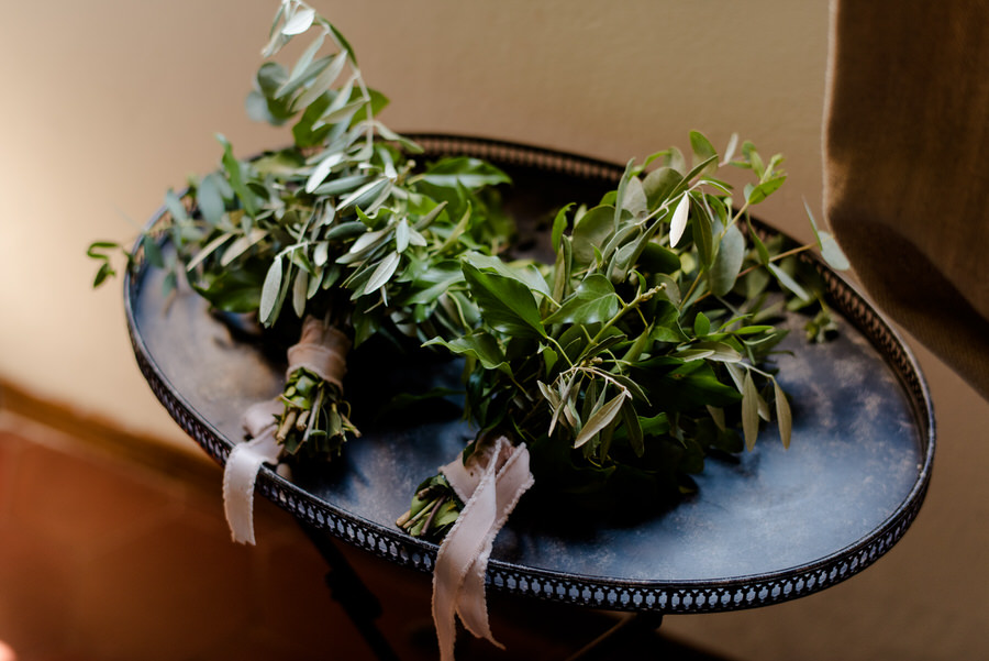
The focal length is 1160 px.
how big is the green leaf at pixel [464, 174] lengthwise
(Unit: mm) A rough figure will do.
76 mm
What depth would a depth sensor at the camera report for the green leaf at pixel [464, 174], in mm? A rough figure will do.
1039 mm
